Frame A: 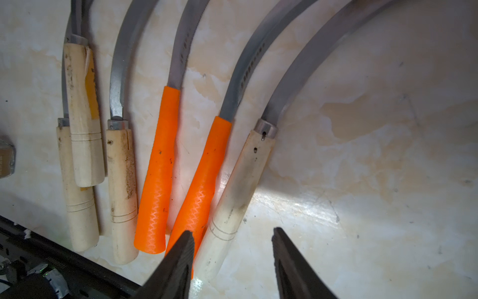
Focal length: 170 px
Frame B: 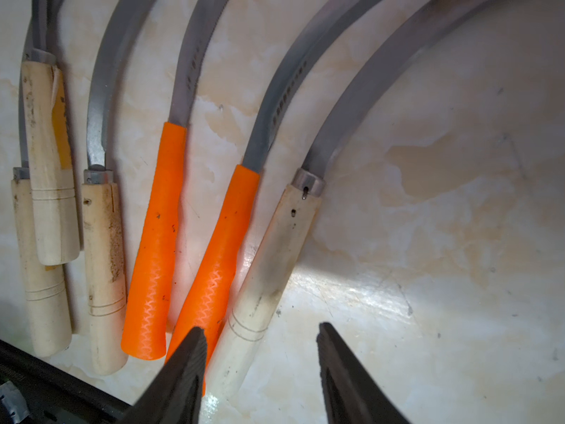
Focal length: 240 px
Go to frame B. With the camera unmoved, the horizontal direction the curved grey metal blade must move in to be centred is left.
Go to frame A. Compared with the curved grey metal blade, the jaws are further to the left in the image.
